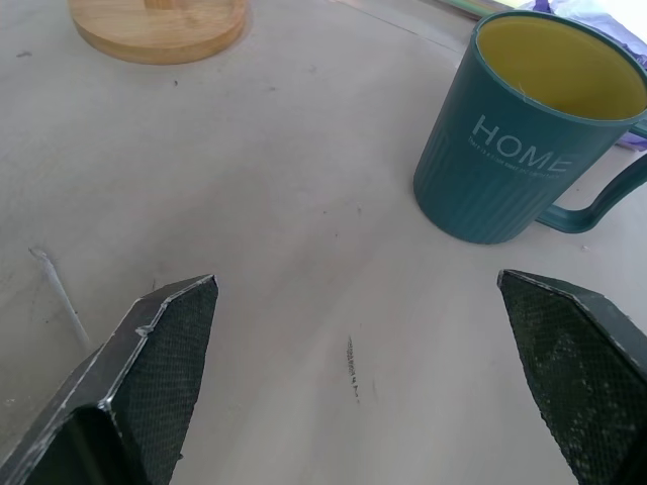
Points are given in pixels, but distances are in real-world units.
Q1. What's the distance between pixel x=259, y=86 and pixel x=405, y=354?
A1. 193 mm.

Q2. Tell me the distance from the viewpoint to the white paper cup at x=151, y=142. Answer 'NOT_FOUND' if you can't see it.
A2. NOT_FOUND

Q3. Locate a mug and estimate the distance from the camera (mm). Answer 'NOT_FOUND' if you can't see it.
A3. x=526, y=153, 156 mm

